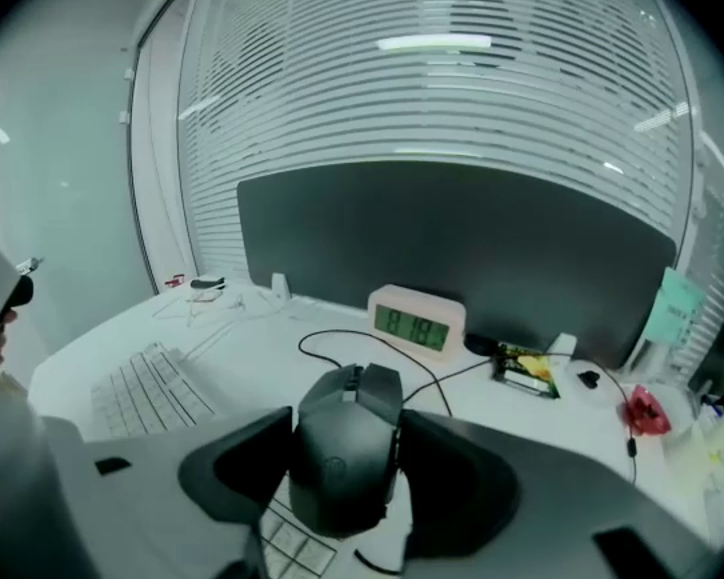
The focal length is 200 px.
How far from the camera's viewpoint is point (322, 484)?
0.060m

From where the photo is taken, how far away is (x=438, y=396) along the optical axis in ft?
0.684

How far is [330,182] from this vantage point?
0.297 m

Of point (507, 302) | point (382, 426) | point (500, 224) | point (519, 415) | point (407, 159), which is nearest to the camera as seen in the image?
point (382, 426)

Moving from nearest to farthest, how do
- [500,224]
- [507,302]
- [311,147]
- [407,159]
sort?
[500,224] → [507,302] → [407,159] → [311,147]

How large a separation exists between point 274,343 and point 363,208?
0.809 feet

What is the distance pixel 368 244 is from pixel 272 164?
0.986ft

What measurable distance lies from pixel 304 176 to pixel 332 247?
129mm

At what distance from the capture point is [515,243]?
0.753ft

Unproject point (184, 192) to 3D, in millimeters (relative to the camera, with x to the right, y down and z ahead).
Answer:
(-590, -347, 514)

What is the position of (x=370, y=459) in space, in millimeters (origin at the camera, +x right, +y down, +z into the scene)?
(4, 71, 68)

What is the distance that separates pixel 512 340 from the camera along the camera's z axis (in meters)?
0.269

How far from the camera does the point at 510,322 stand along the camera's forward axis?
0.864ft

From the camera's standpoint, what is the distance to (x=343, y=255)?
0.336 metres

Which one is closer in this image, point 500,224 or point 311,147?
point 500,224

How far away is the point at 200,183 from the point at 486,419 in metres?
0.859

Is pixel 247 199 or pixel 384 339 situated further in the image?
pixel 247 199

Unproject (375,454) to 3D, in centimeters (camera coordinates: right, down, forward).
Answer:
(0.7, 6.9, 6.9)

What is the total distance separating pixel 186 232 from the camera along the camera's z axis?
1.837 ft

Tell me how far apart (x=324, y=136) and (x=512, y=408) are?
0.512m

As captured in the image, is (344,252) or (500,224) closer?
(500,224)

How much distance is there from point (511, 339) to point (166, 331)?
2.027ft

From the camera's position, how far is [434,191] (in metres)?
0.249
